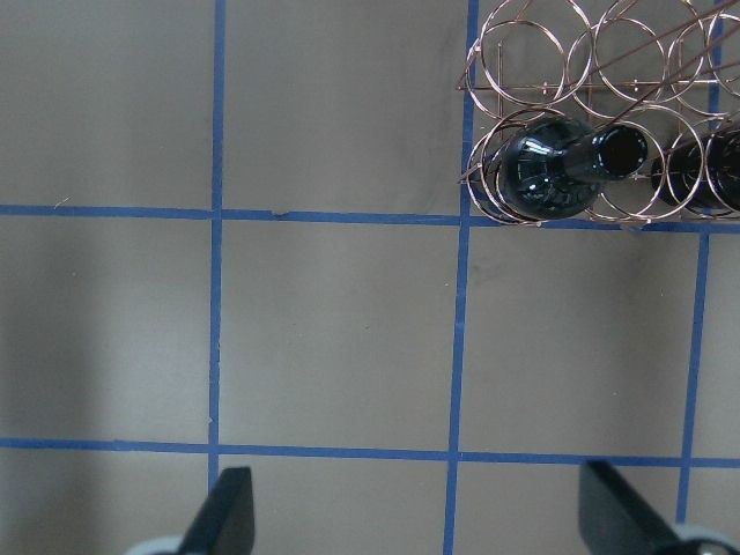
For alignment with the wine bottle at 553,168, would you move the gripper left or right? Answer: Going by the photo, right.
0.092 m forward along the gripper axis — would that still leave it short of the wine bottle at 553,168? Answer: yep
